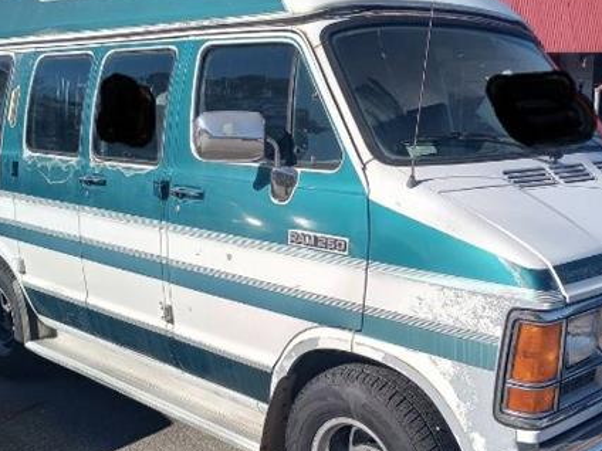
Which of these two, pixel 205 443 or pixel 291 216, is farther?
pixel 205 443

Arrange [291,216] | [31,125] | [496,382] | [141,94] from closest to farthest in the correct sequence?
[496,382]
[291,216]
[141,94]
[31,125]

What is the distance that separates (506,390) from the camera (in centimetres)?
294

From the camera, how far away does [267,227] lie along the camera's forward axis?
3.75 m

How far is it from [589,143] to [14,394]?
407cm

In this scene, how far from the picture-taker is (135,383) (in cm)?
469

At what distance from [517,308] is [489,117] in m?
1.36

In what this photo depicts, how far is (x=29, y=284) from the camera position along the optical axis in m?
5.62

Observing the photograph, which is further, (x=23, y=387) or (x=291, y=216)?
(x=23, y=387)

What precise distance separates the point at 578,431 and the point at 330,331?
1.05m

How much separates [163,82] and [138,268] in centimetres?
98

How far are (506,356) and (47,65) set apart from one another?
11.8 feet

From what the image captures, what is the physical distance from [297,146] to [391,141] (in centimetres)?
44

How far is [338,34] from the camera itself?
3726mm

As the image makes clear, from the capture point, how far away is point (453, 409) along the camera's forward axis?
10.1 feet

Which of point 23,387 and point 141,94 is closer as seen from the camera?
point 141,94

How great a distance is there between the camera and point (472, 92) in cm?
402

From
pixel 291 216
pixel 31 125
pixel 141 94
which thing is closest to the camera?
pixel 291 216

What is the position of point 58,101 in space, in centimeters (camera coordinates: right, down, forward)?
(-144, -74, 519)

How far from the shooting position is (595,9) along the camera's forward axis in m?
17.9

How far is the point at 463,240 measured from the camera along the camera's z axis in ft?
9.95

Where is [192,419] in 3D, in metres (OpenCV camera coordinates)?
(-0.53, 0.95, 4.18)

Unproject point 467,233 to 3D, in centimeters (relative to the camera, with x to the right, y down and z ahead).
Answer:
(60, 3, 304)
